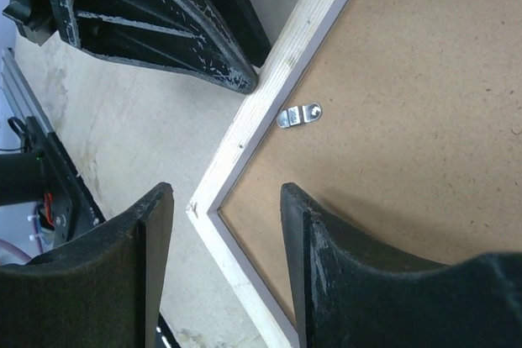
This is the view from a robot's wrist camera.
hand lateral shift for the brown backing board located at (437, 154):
right 7 centimeters
